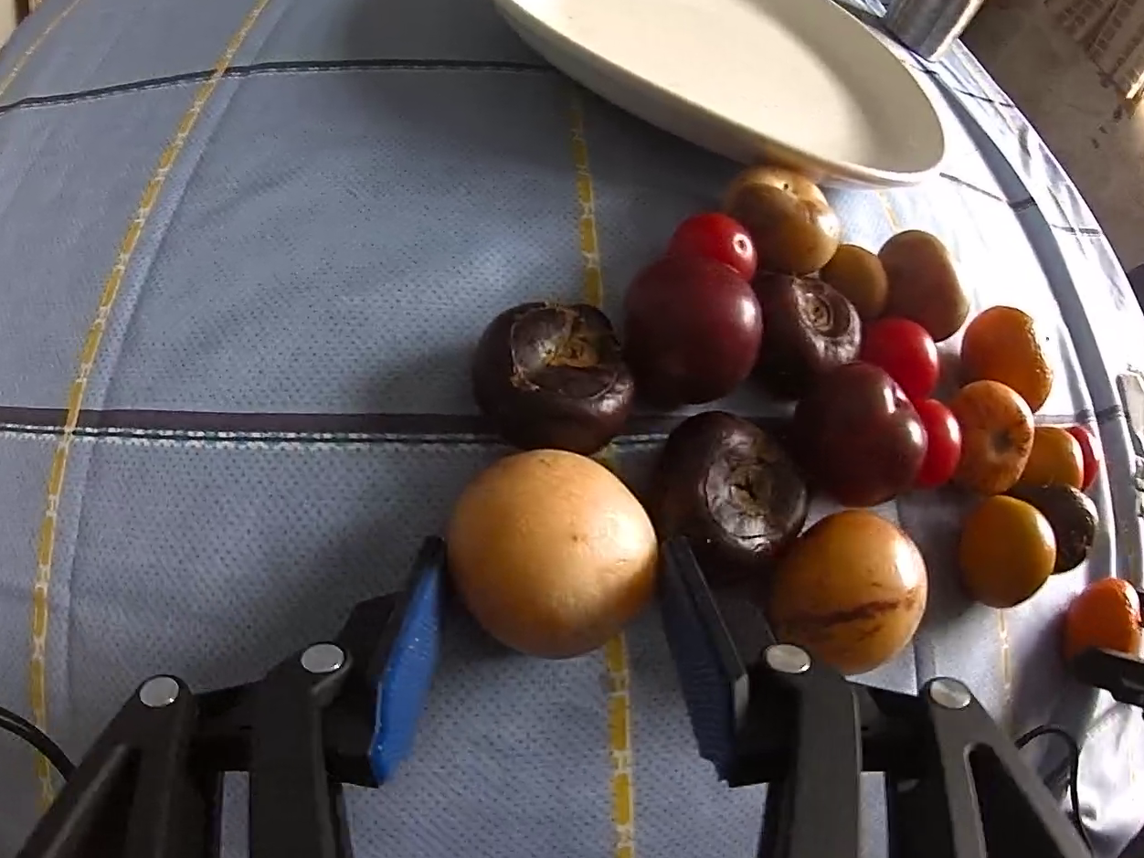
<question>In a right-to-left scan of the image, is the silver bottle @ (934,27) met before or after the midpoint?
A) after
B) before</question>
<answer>B</answer>
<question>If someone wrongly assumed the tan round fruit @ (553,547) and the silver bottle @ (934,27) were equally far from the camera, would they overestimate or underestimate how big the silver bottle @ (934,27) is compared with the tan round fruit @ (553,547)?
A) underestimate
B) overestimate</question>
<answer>A</answer>
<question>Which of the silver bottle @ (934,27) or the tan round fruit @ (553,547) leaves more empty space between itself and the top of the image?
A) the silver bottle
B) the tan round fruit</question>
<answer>B</answer>
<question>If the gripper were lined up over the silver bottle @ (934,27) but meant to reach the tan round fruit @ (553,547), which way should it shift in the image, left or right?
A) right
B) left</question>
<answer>B</answer>
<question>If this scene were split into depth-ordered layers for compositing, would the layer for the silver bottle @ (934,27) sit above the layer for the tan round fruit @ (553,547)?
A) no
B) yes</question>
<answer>A</answer>
